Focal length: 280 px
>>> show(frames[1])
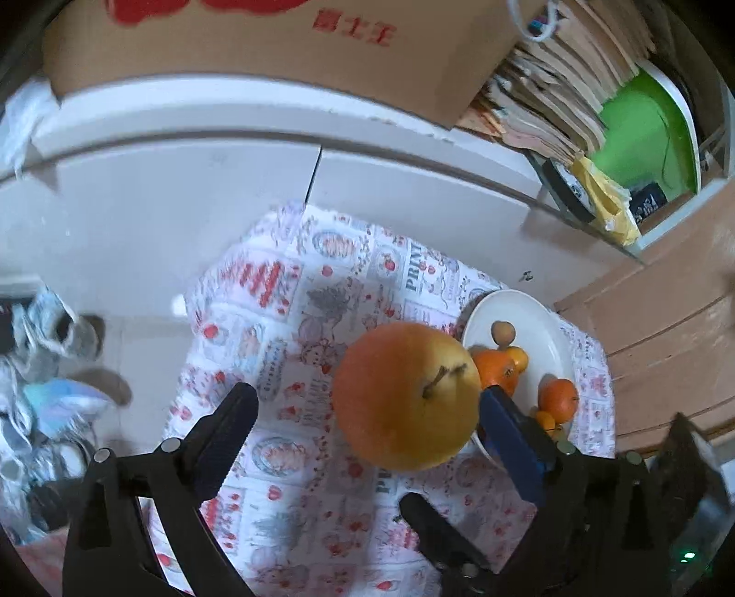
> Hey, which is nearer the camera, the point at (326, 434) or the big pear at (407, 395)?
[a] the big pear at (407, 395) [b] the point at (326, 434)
a
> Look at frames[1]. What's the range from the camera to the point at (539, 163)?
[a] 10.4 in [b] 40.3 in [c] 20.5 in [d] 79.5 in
a
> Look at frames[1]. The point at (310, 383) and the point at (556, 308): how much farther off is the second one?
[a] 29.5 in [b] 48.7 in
a
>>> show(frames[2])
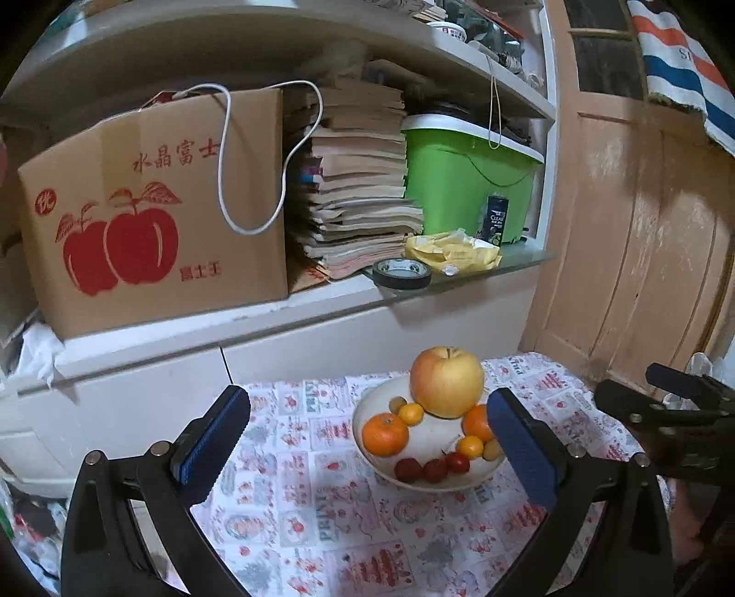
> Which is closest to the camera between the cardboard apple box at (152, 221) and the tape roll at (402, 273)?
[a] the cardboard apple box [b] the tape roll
a
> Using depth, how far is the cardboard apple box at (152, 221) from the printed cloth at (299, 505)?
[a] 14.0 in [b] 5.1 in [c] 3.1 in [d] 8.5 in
a
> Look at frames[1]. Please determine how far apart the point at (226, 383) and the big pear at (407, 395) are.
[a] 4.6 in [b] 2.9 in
a
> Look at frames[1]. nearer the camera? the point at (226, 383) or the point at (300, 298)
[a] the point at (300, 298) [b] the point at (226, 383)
b
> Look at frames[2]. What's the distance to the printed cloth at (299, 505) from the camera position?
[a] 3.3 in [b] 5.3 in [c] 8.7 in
c
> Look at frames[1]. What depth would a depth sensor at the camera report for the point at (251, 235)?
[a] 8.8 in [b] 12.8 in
a
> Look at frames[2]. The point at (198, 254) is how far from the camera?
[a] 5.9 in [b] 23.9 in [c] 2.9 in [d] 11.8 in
d
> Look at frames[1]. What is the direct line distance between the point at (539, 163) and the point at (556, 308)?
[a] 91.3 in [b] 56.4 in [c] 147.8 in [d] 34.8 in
d
